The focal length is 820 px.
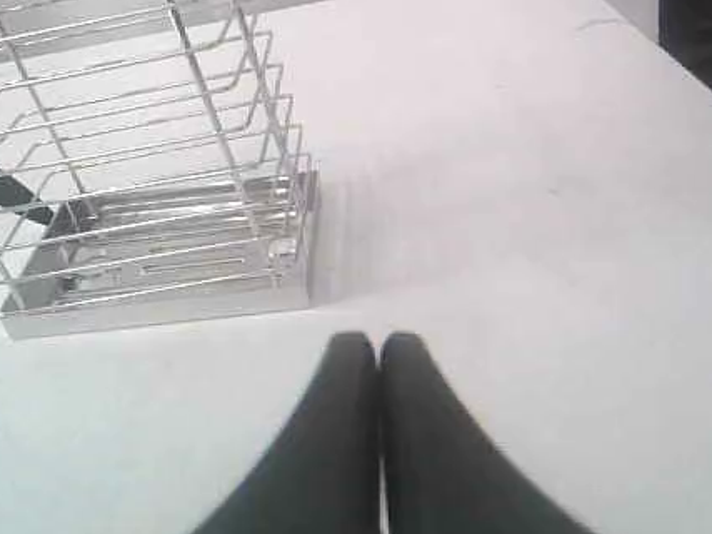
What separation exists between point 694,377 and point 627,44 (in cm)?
29.6

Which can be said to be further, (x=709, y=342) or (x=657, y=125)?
(x=657, y=125)

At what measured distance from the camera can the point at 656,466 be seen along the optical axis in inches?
11.74

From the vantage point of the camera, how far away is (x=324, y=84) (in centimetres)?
56.9

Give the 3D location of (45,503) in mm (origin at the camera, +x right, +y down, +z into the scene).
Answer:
(-118, 89, 328)

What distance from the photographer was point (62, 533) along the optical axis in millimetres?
317

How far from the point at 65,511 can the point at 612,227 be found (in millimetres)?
268

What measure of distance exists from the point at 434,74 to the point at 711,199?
0.713 feet

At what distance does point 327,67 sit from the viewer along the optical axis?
59.0 cm

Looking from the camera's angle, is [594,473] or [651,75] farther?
[651,75]

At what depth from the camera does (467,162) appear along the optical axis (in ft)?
1.52

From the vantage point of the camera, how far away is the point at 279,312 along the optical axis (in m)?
0.39

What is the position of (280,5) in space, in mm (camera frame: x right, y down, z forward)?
(-71, -246, 756)

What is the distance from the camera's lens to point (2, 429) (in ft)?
1.18

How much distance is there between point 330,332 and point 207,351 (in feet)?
0.19

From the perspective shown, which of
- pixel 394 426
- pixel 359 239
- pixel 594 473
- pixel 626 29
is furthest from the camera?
pixel 626 29

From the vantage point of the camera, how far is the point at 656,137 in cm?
45.3

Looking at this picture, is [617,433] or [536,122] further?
[536,122]

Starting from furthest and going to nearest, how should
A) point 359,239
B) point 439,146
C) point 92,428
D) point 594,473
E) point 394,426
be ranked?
point 439,146 → point 359,239 → point 92,428 → point 594,473 → point 394,426

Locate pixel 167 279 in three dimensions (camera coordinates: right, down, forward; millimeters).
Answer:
(-93, 6, 409)

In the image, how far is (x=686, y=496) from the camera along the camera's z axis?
0.29 metres

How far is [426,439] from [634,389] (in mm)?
259

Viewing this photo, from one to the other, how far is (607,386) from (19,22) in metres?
0.60
